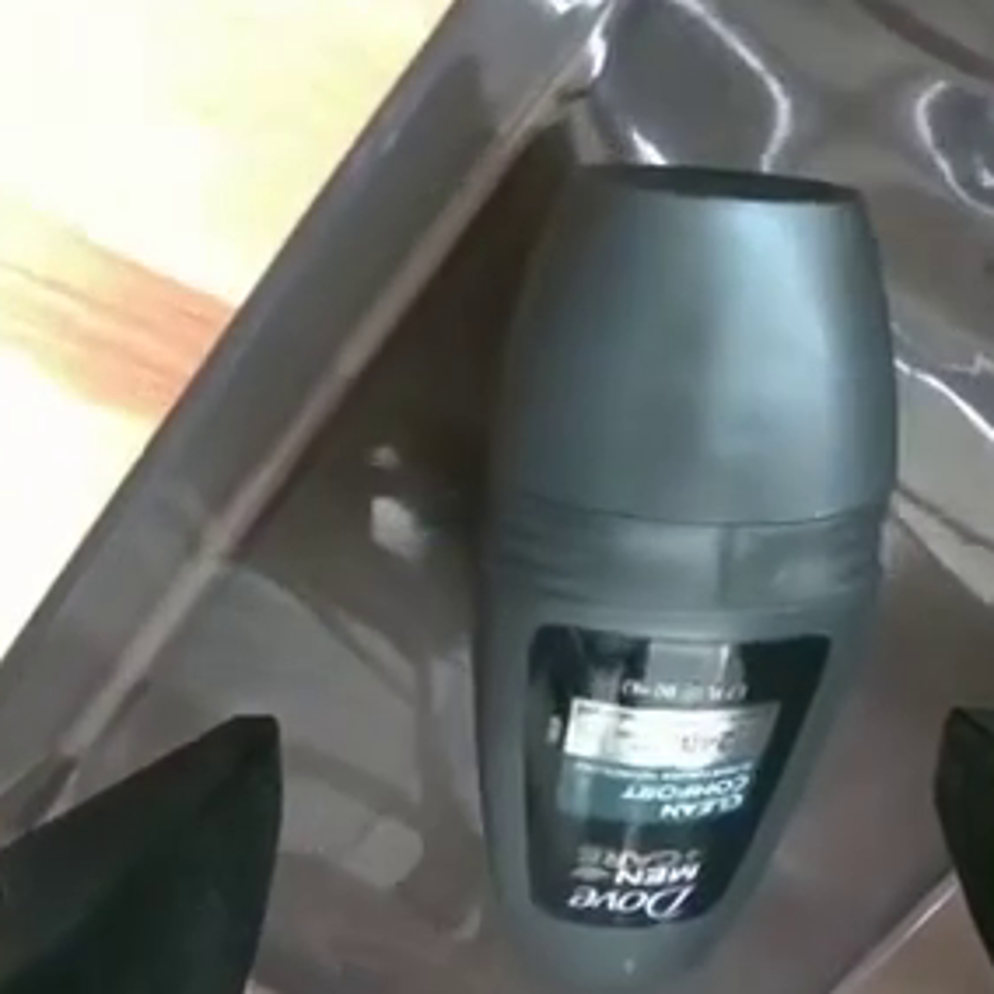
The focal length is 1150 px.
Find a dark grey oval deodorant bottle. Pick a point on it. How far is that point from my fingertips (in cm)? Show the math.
Where the fingertips would meet: pixel (640, 774), depth ≈ 10.9 cm
Dark grey oval deodorant bottle: pixel (694, 414), depth ≈ 11.1 cm
Forward = object depth - fingertip depth = 11.1 - 10.9 = 0.2 cm
Right of the fingertips ≈ 0.6 cm
Down from the fingertips ≈ -3.5 cm
Distance = √(forward² + right² + down²) = √(0.2² + 0.6² + (-3.5)²) = 3.6 cm
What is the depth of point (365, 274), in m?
0.147
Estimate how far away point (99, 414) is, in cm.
15.1
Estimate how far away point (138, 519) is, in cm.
15.6
